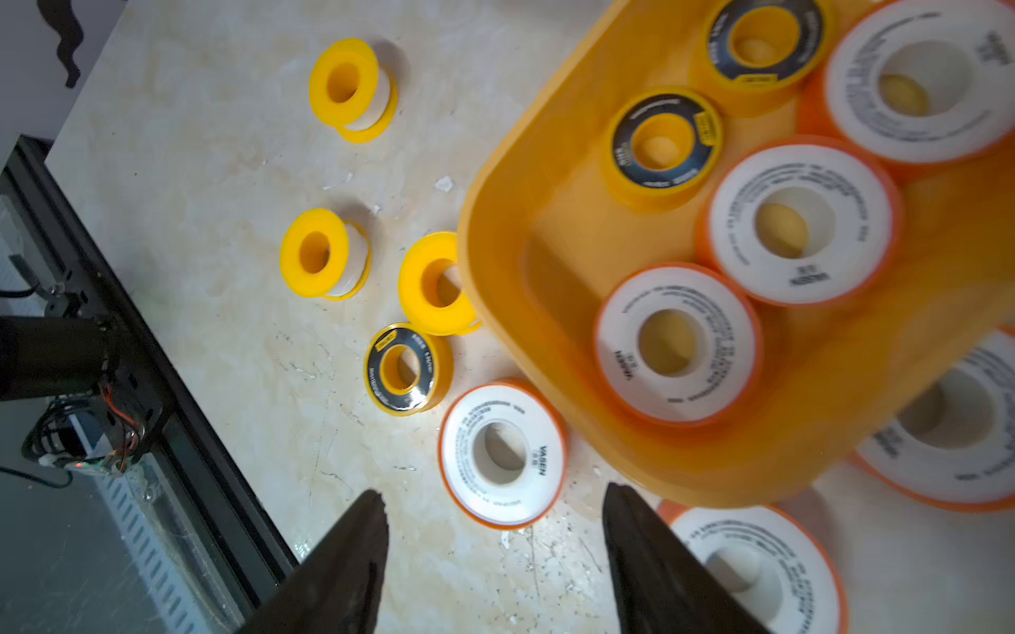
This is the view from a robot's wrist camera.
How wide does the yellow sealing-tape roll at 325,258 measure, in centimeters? 6.2 centimeters
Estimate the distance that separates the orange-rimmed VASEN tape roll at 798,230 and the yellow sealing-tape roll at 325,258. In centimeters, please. 28.2 centimeters
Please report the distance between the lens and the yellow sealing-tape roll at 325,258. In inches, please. 10.2 inches
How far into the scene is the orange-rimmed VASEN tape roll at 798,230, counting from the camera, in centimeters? 16.8 centimeters
